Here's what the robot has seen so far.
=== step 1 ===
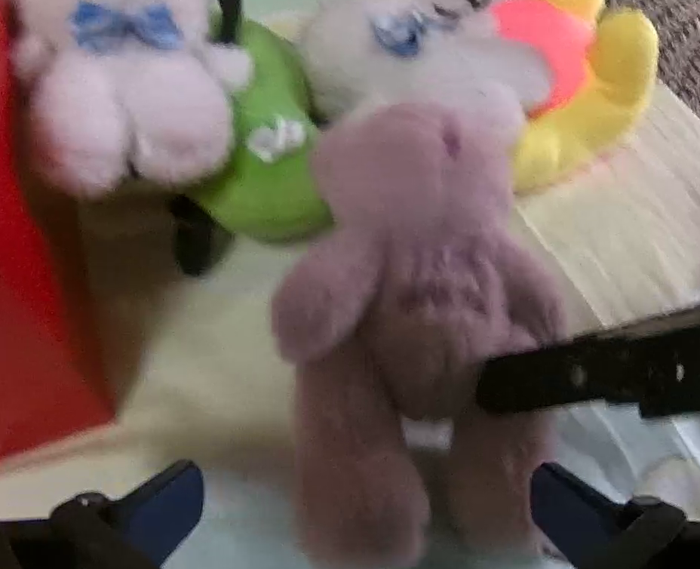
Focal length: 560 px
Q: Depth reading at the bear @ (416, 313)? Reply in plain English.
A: 16.3 cm from the camera.
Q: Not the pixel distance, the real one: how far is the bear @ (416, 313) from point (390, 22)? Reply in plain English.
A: My estimate is 14.9 cm.
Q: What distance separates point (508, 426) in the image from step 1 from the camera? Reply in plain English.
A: Around 16.2 cm.
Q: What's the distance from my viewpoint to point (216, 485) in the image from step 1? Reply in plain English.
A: I'd estimate 19.3 cm.
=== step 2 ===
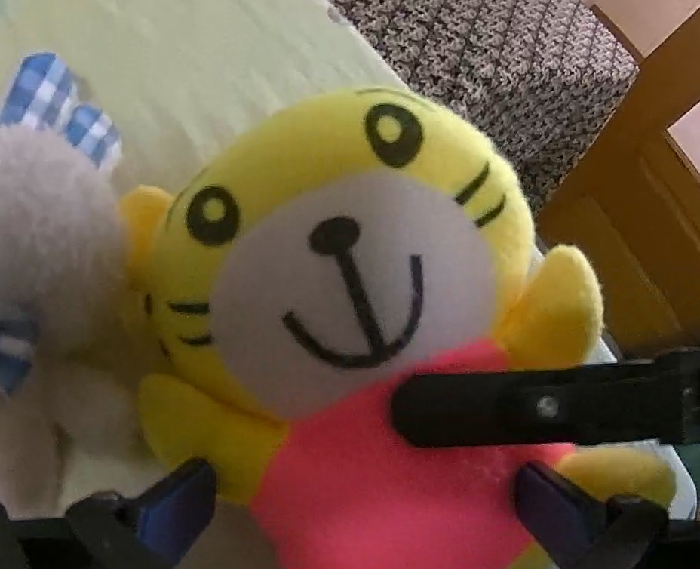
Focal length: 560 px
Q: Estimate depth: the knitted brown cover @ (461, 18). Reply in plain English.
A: It's roughly 67.3 cm from the lens.
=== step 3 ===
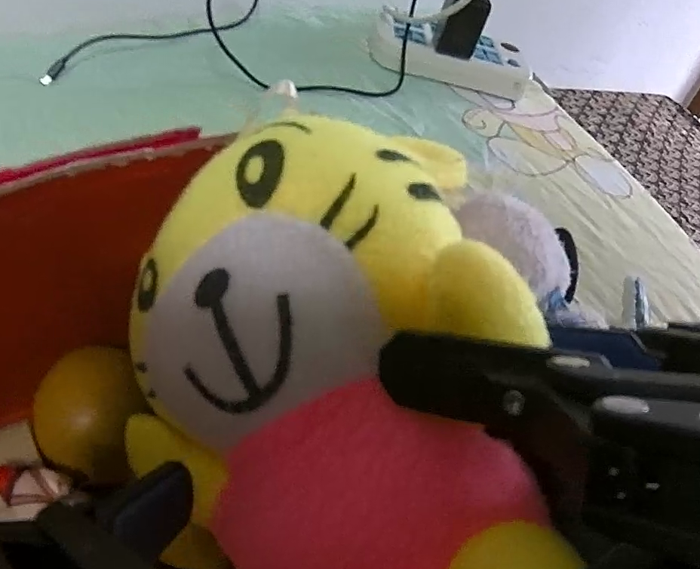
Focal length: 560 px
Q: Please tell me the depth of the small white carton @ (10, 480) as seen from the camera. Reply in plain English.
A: Roughly 16.7 cm from the viewpoint.
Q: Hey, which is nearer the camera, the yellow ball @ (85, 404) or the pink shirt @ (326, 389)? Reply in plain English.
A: Should be the pink shirt.
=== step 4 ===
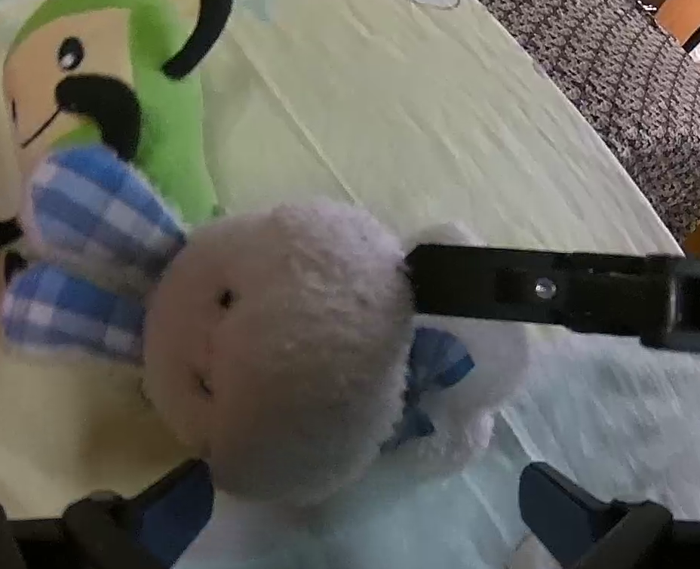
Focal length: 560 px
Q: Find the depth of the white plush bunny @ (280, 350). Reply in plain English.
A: 12.2 cm or so.
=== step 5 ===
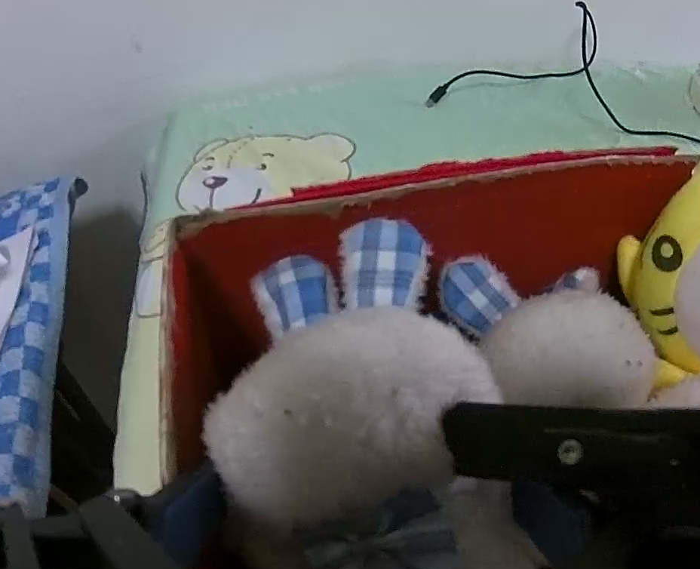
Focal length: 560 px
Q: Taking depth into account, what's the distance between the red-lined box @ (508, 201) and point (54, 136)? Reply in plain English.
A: Roughly 53.8 cm in a straight line.
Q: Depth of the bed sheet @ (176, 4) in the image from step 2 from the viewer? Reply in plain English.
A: Around 28.0 cm.
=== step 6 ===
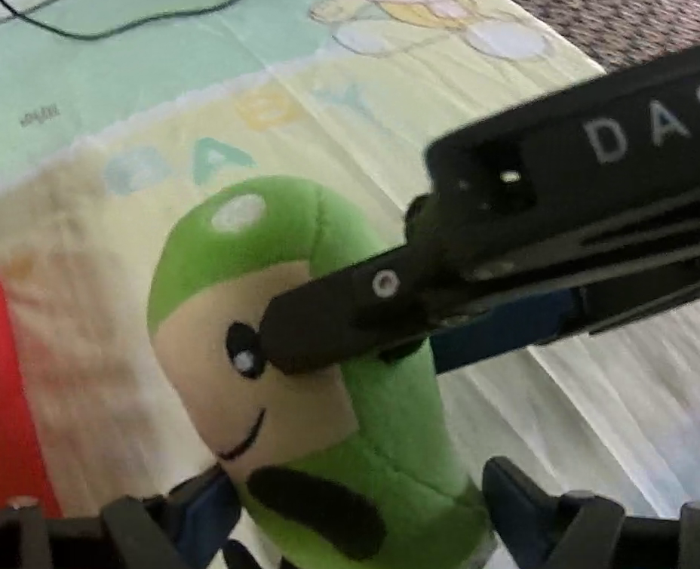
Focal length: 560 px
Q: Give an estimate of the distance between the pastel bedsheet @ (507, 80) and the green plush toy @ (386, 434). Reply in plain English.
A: Straight line: 30.2 cm.
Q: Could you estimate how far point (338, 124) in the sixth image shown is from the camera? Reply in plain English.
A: Roughly 32.0 cm.
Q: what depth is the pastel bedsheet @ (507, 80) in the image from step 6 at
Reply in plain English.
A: 35.0 cm.
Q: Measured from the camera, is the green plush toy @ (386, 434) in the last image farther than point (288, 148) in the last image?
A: No.
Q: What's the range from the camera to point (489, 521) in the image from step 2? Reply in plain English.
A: I'd estimate 12.3 cm.
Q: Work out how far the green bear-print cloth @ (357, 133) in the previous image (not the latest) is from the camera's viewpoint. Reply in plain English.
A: 50.6 cm or so.
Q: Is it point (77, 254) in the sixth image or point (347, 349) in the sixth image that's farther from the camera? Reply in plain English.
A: Point (77, 254) in the sixth image lies farther out.
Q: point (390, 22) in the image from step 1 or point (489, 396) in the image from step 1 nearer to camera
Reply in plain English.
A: Point (489, 396) in the image from step 1, by the look of it.
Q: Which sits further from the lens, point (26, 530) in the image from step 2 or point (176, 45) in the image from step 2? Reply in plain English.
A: Point (176, 45) in the image from step 2 is further away.
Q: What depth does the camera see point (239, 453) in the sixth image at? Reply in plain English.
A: Depth: 12.3 cm.
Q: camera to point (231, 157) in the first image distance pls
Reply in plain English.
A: Around 19.8 cm.
